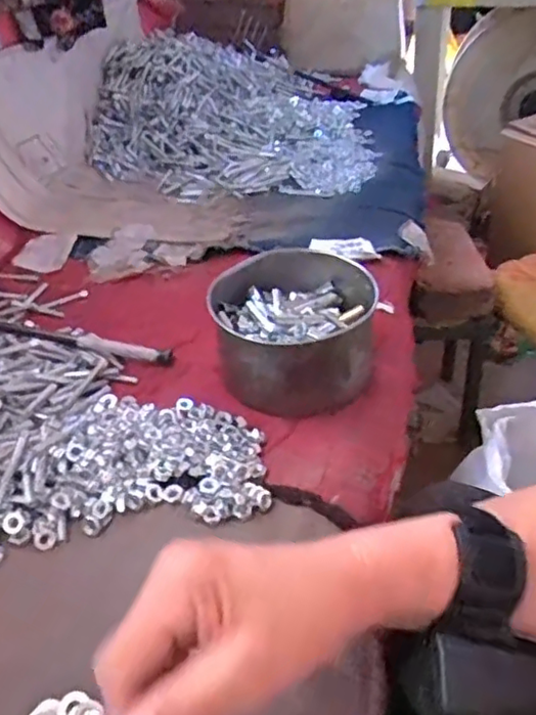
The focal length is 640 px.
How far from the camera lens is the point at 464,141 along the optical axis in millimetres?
1719

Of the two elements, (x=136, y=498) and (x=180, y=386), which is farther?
(x=180, y=386)

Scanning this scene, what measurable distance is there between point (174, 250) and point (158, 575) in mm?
563

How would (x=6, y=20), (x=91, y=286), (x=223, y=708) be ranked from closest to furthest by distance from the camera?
(x=223, y=708) → (x=91, y=286) → (x=6, y=20)

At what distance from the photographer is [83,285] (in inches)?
28.45

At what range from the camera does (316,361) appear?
1.601 feet

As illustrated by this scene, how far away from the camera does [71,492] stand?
0.452m

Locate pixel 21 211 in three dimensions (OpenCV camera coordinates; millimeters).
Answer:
(-322, -192, 841)

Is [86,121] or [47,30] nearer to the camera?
[47,30]

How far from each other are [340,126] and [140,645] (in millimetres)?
984

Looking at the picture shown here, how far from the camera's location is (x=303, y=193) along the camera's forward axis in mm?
890

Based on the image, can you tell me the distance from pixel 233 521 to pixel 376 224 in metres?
0.442

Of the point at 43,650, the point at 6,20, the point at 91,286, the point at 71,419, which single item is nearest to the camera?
the point at 43,650

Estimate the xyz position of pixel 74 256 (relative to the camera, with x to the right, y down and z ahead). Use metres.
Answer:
(-0.236, -0.124, 0.782)

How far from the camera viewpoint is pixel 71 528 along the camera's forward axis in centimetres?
44.2

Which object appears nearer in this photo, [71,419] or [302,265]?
[71,419]

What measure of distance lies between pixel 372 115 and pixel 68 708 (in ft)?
3.414

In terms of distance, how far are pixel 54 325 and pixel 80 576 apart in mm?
308

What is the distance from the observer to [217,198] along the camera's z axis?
89.6 centimetres

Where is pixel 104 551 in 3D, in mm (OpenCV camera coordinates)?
(-109, 130, 438)

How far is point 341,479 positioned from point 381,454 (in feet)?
0.173

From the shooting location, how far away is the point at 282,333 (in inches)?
21.08

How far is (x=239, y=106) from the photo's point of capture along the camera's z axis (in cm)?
108.4
